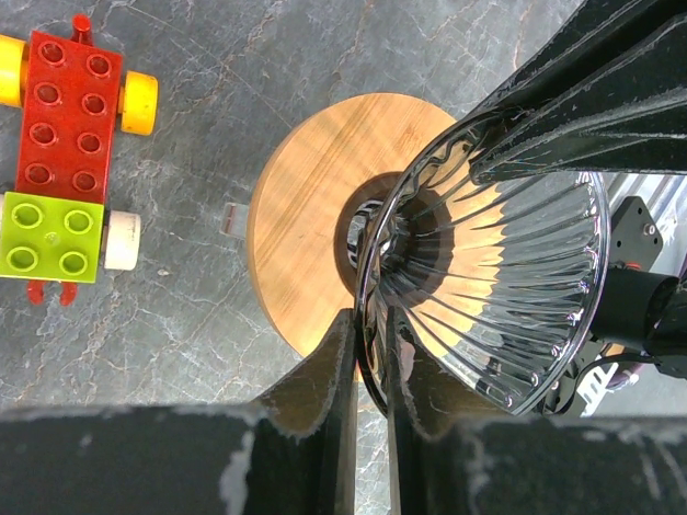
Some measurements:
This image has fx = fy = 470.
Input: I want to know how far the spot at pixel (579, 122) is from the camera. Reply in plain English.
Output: It's about 115 millimeters away.
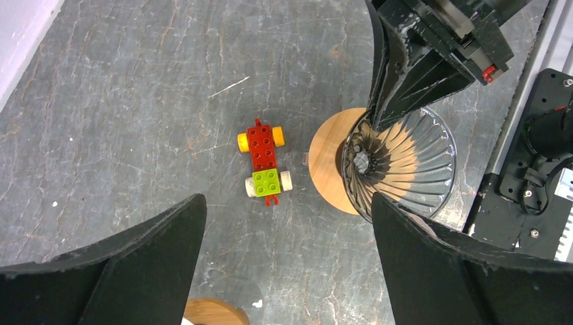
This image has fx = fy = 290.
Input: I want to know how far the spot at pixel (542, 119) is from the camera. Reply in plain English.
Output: It's about 381 millimeters away.
